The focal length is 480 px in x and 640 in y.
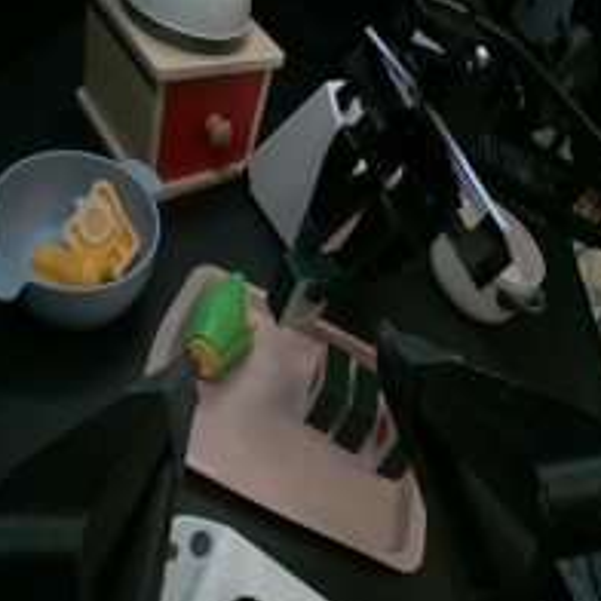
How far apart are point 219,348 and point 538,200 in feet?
2.003

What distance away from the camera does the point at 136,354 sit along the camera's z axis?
1.325 ft

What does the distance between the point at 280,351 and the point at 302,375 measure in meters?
0.027

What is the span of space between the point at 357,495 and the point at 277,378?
0.102 metres

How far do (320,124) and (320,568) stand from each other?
12.12 inches

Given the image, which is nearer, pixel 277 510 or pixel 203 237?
pixel 277 510

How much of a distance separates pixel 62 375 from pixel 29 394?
0.026 meters

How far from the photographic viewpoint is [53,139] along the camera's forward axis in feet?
1.689

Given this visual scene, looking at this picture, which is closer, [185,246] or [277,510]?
[277,510]

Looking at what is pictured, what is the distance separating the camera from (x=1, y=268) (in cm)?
34.1

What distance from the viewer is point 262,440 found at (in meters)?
0.395

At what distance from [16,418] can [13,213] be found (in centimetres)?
13.6

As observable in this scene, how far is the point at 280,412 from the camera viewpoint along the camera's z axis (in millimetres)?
416

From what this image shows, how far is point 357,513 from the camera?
0.387 meters

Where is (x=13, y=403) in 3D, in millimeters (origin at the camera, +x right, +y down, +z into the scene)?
(-212, 57, 346)

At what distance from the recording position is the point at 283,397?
0.428m

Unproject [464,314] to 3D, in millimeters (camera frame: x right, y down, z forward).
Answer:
(195, 12, 582)

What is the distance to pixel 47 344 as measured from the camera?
0.380 metres

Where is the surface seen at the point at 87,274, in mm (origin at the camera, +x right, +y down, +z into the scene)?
(-174, -16, 385)

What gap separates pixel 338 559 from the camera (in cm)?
36.4
